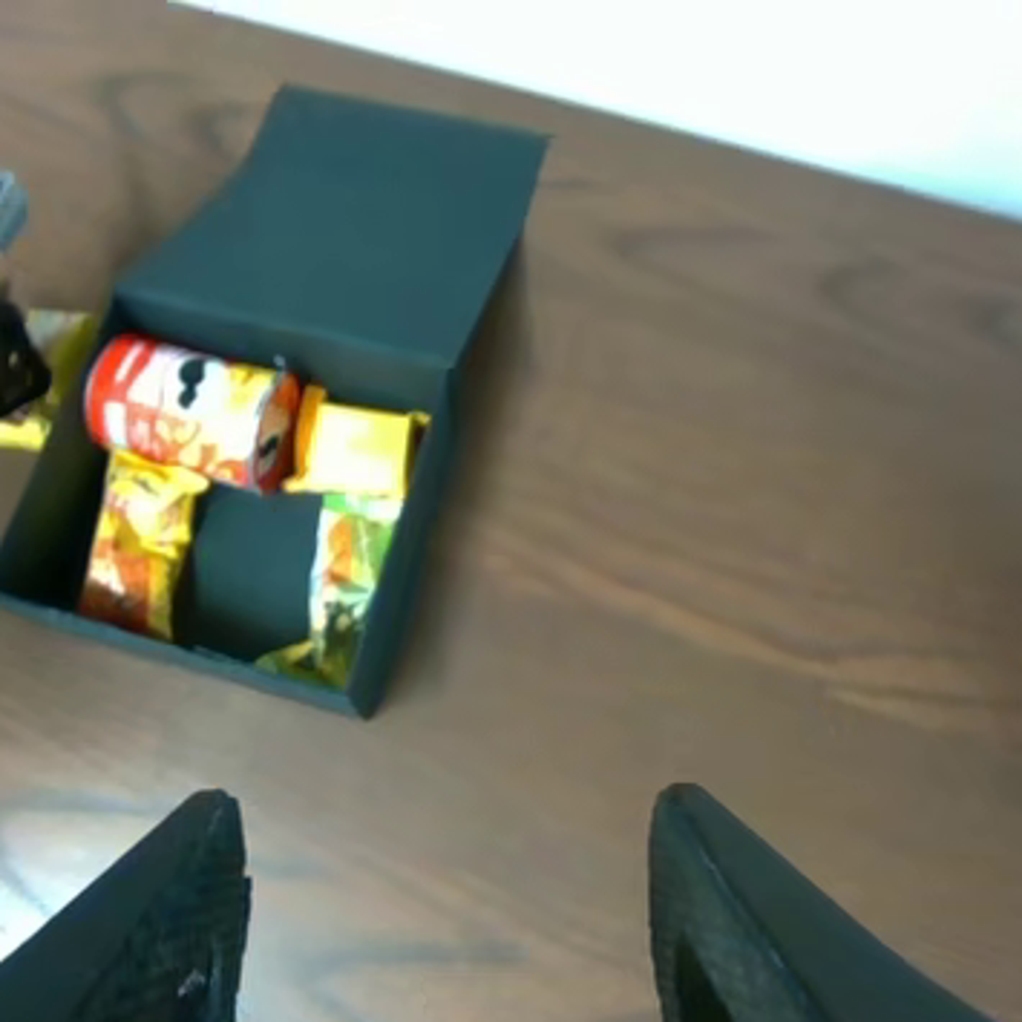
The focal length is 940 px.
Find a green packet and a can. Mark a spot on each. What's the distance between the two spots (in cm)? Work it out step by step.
Green packet: at (358, 522), depth: about 52.6 cm
Can: at (191, 407), depth: about 50.0 cm
Offset in the image plane: about 10.7 cm
Depth offset = 52.6 - 50.0 = 2.6 cm
Total distance = sqrt(offset in the image plane^2 + depth offset^2) = sqrt(10.7^2 + 2.6^2) = 11.0 cm
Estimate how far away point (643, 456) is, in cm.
55.9
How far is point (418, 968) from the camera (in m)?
0.464
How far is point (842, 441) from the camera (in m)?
0.557
